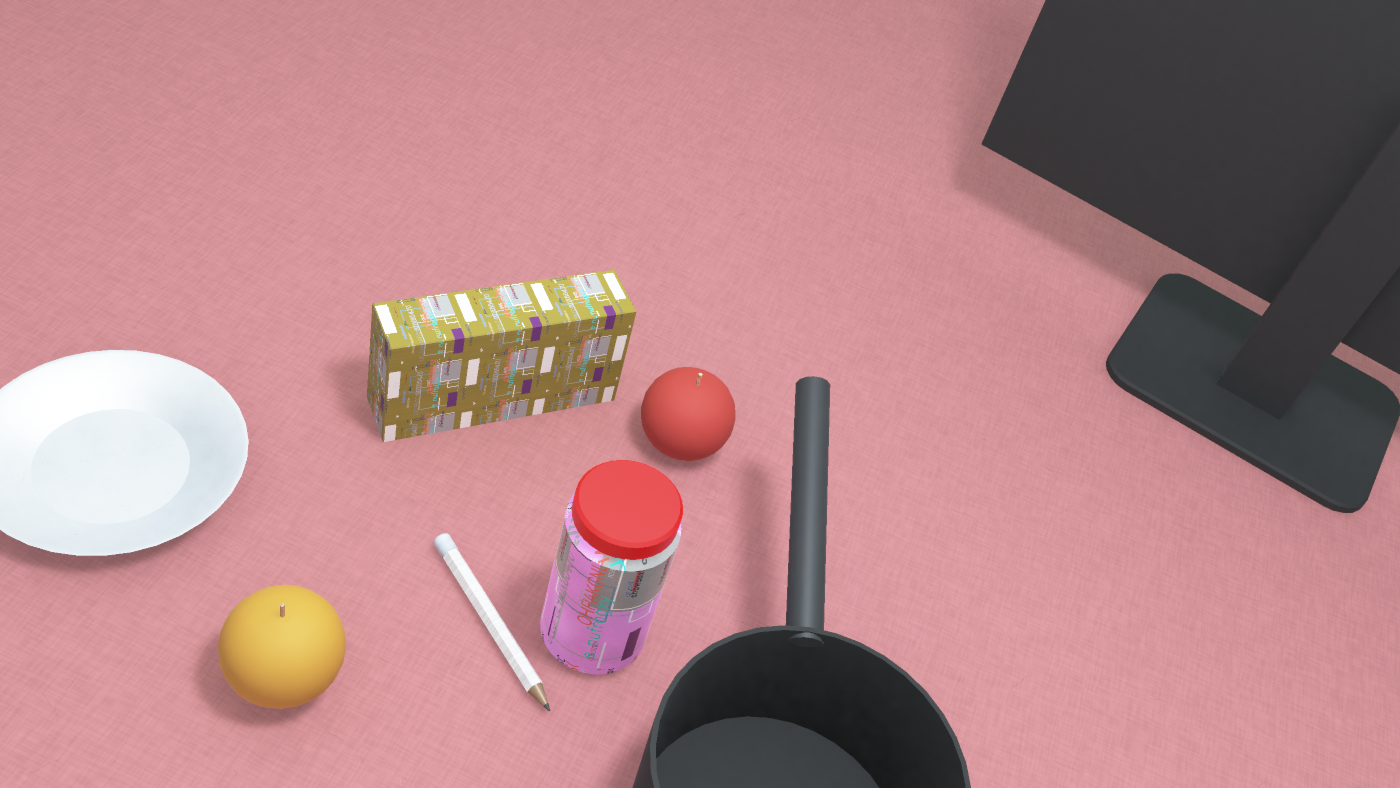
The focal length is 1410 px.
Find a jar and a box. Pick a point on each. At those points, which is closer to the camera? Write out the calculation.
Jar: at (611, 566), depth ≈ 75.7 cm
Box: at (496, 353), depth ≈ 90.2 cm
Depths: 75.7 < 90.2
Closer: jar
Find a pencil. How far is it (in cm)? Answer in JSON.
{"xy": [491, 618], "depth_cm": 84.0}
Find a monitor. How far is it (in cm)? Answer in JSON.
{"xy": [1246, 196], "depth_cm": 105.4}
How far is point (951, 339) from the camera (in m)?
1.110
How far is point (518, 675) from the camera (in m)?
0.823
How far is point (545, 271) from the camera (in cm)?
106.4
